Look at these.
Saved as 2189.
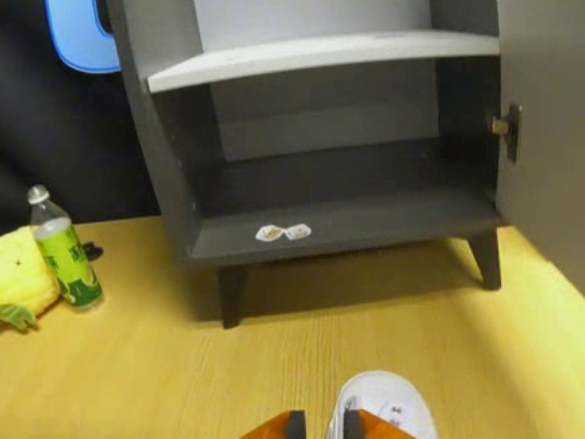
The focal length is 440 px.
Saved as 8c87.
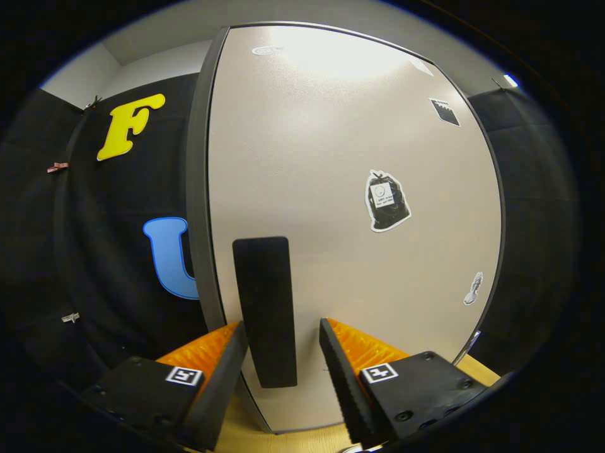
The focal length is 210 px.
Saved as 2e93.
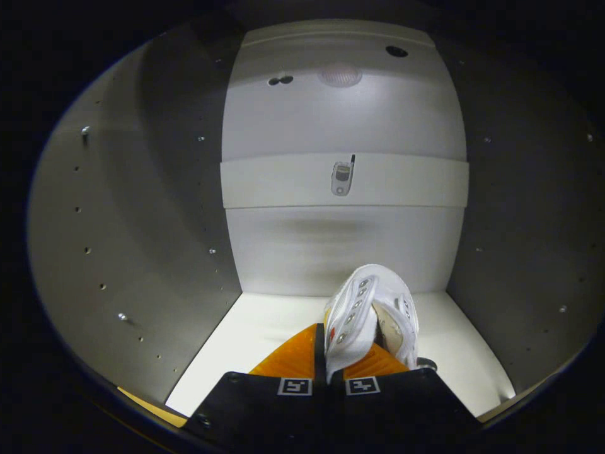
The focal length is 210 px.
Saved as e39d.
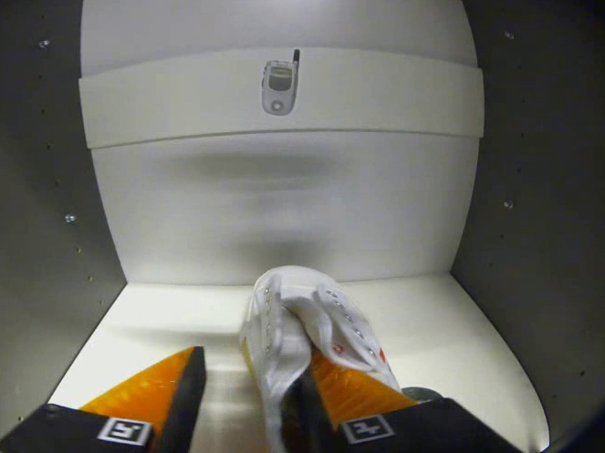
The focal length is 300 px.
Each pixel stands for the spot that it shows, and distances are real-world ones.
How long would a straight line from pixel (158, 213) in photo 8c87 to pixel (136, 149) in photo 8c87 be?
The distance separating pixel (158, 213) in photo 8c87 and pixel (136, 149) in photo 8c87 is roughly 28.2 cm.
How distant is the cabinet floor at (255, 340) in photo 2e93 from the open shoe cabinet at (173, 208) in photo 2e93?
The actual distance between the open shoe cabinet at (173, 208) in photo 2e93 and the cabinet floor at (255, 340) in photo 2e93 is close to 19.6 cm.
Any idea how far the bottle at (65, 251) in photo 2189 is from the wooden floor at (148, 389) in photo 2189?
The distance from the bottle at (65, 251) in photo 2189 to the wooden floor at (148, 389) in photo 2189 is 23.3 cm.
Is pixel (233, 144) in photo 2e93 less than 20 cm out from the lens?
No
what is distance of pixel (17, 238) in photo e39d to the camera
Looking through the camera, pixel (17, 238) in photo e39d is about 12.1 cm away.
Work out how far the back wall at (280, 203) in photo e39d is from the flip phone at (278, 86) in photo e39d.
The estimated distance from the flip phone at (278, 86) in photo e39d to the back wall at (280, 203) in photo e39d is 10.5 cm.
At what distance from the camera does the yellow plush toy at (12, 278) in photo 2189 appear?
The depth of the yellow plush toy at (12, 278) in photo 2189 is 50.7 cm.
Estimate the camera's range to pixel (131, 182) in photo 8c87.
The distance from the camera to pixel (131, 182) in photo 8c87 is 48.0 cm.
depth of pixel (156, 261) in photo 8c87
The image puts pixel (156, 261) in photo 8c87 at a depth of 50.7 cm.
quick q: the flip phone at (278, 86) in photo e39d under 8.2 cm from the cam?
No
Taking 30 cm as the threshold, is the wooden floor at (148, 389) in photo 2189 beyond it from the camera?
Yes
